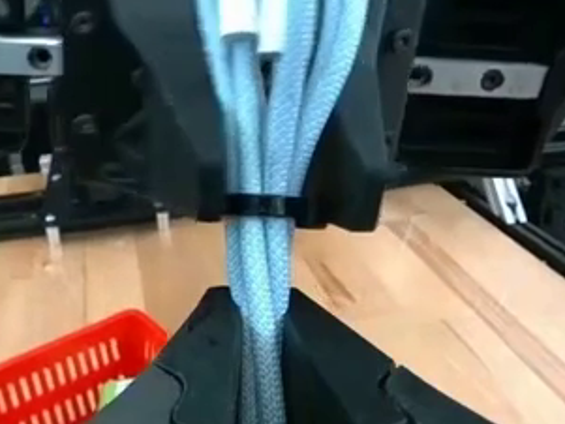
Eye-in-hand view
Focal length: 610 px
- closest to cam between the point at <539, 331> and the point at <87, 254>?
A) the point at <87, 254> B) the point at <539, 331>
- B
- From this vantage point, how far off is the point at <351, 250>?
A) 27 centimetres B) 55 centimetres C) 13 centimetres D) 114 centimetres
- B
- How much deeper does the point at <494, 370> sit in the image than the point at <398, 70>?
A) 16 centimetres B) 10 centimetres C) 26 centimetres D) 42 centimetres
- C
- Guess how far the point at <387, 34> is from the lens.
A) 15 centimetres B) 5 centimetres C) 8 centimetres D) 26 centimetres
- A
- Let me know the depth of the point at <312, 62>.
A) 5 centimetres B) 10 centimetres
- B
